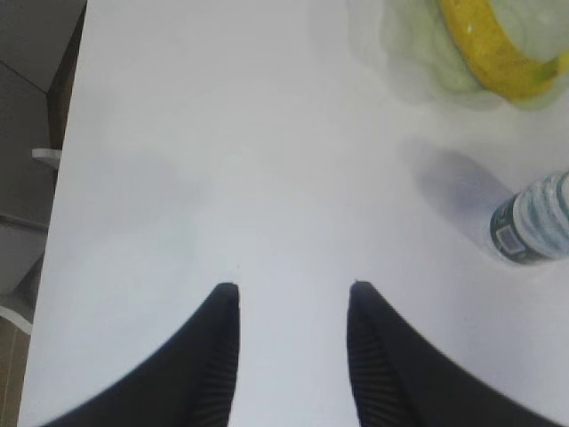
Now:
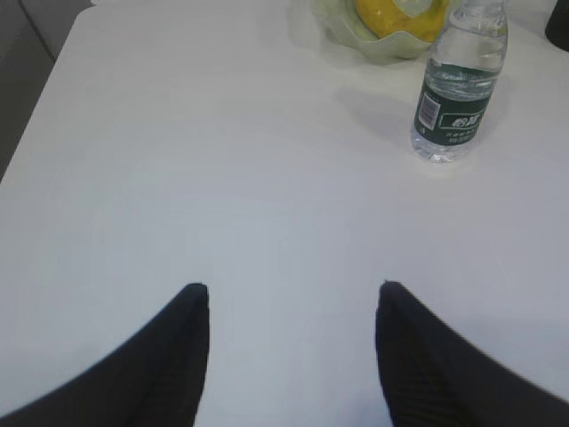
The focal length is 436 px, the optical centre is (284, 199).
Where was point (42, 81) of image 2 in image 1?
out of view
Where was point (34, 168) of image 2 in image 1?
[80, 233]
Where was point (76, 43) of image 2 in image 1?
[99, 42]
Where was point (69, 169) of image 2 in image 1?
[115, 237]
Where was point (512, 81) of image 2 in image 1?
out of view
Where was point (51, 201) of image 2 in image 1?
[102, 278]
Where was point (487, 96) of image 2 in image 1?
out of view
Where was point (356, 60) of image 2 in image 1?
[430, 91]
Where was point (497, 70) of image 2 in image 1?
out of view
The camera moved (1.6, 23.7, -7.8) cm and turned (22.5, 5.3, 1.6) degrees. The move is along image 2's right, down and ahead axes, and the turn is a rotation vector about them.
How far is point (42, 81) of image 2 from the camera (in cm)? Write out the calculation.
Match in image 1: out of view, so can't triangulate
Estimated depth ≈ 140.9 cm
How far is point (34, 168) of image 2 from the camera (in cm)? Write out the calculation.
Match in image 1: (80, 233)
Lens distortion: small
With the camera's turn undone = (80, 233) rotated by (-22.5, -5.3, -1.6) degrees = (2, 436)
Shift in y = 436 - 168 = 268 px
Pixels from centre = 436 - 199 = 237 px
Depth = (focal length · move down - pixels from centre · move ahead) / shift = (436 · 23.7 - 237 · (-7.8)) / 268 = (10333.2 - (-1848.6)) / 268 = 12181.8 / 268 = 45.5 cm
